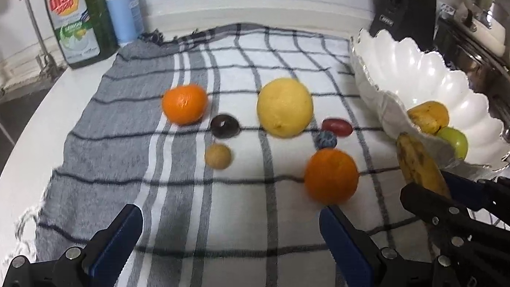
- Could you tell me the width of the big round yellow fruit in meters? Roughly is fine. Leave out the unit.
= 0.05
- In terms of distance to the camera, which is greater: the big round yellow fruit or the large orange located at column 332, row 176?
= big round yellow fruit
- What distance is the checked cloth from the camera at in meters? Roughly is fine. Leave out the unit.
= 0.14
